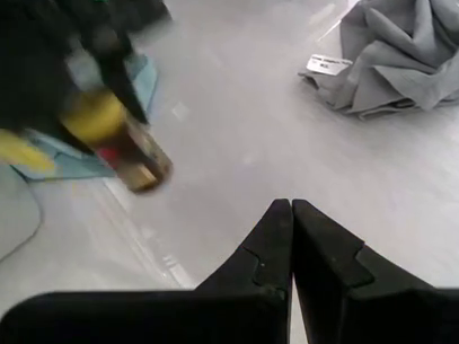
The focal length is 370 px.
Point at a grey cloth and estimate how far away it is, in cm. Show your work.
Pixel: (412, 50)
Edges: (350, 112), (457, 5)
Size in the image = sqrt((457 - 350)^2 + (112 - 5)^2) = 151 px
Actual size ≈ 14.7 cm
Depth = focal length * actual size / size in the image = 370 * 14.7 / 151 = 36.0 cm
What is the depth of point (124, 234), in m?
0.39
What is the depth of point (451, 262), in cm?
31.9
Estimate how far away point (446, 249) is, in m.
0.33
